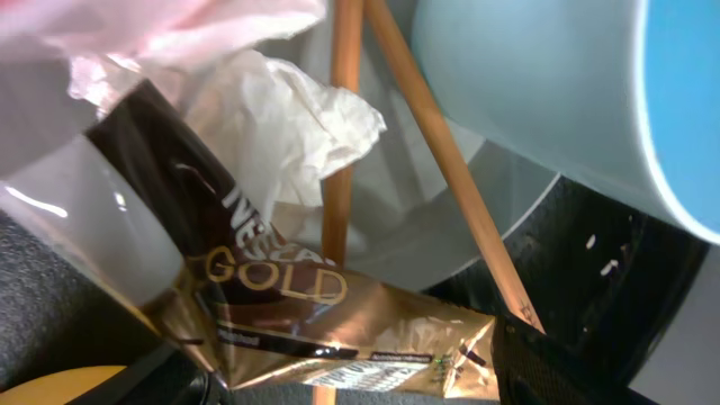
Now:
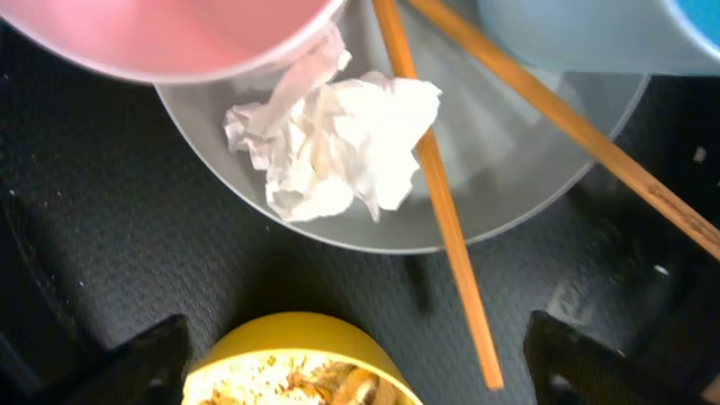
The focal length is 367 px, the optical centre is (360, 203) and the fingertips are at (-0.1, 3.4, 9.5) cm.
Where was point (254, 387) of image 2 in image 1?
out of view
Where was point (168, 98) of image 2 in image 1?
out of view
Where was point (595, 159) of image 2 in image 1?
[482, 254]
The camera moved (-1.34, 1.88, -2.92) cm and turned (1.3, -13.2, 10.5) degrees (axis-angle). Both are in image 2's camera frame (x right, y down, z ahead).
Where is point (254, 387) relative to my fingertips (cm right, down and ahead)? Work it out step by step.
In image 1: out of view, so can't triangulate
Depth ≈ 16.5 cm
Right of the camera = (x - centre x) * depth / focal length = (254 - 360) * 16.5 / 367 = -4.8 cm
Down from the camera = (y - centre y) * depth / focal length = (387 - 203) * 16.5 / 367 = 8.3 cm
Offset = (right, down, depth) - fingertips = (-4.8, 8.3, 16.5) - (-0.1, 3.4, 9.5) = (-4.7, 4.9, 7.0) cm
Would the fingertips close on that exact spot? no
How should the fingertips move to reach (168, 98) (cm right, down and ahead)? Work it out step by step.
In image 1: out of view, so can't triangulate
Depth ≈ 12.4 cm
Right of the camera = (x - centre x) * depth / focal length = (168 - 360) * 12.4 / 367 = -6.5 cm
Down from the camera = (y - centre y) * depth / focal length = (98 - 203) * 12.4 / 367 = -3.5 cm
Offset = (right, down, depth) - fingertips = (-6.5, -3.5, 12.4) - (-0.1, 3.4, 9.5) = (-6.4, -6.9, 2.9) cm
Would the fingertips close on that exact spot? no
